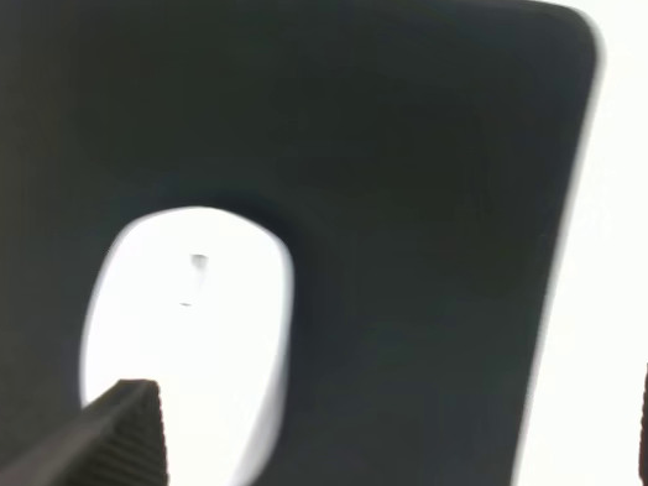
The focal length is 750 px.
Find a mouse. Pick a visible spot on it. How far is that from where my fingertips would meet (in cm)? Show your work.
Where the fingertips would meet: at (395, 405), depth ~ 12.0 cm
Mouse: at (186, 341), depth ~ 26.3 cm
Ahead = object depth - fingertip depth = 26.3 - 12.0 = 14.3 cm
Right of the fingertips ~ -7.0 cm
Down from the fingertips ~ 1.3 cm
Straight-line distance = sqrt(ahead**2 + right**2 + down**2) = sqrt(14.3**2 + (-7.0)**2 + 1.3**2) = 16.0 cm
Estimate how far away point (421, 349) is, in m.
0.27
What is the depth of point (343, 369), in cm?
27.3
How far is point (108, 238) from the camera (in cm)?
26.9
